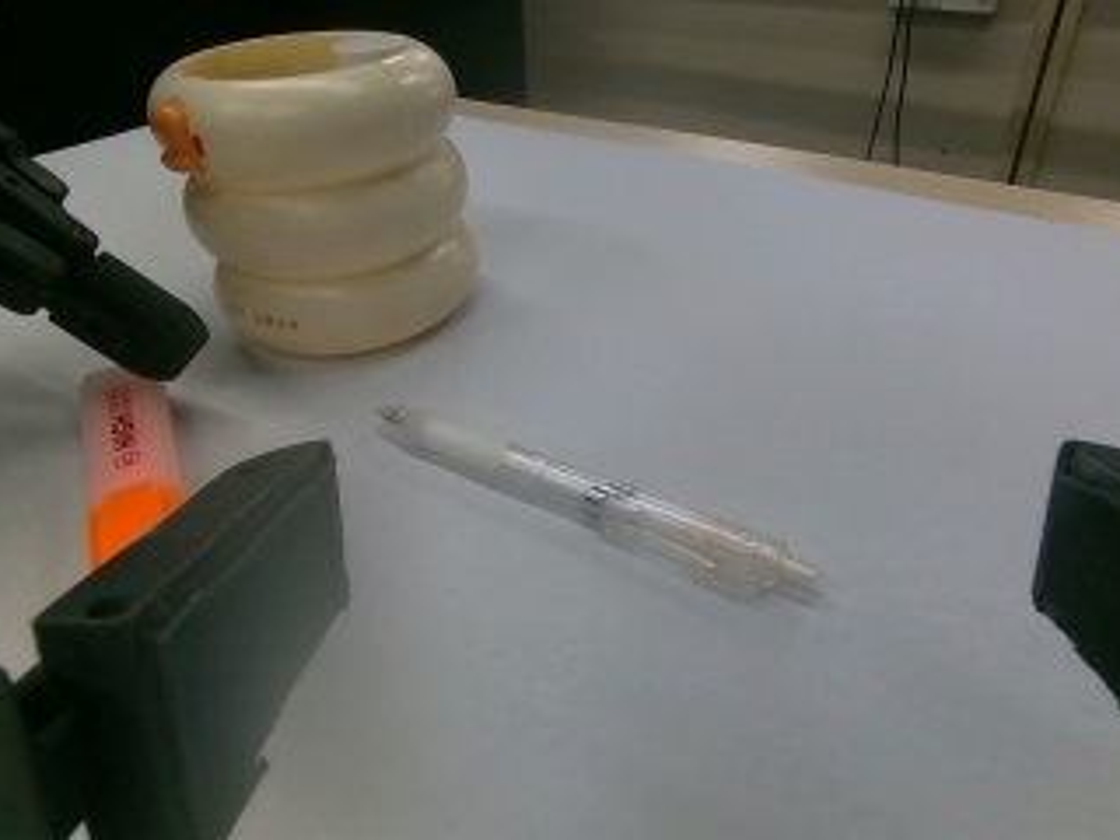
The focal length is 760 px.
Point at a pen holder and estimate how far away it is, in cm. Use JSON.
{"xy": [302, 117], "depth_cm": 23.0}
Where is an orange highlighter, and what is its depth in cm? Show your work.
Position in the image: (131, 470)
Opposite edges: (84, 468), (178, 461)
Size in the image = √((178 - 84)² + (468 - 461)²) = 94 px
Real size ≈ 2.7 cm
Distance from the camera = focal length · real size / size in the image = 760 · 2.7 / 94 = 21.8 cm
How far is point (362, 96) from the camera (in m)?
0.236
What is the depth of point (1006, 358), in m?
0.269
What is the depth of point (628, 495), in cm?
21.1
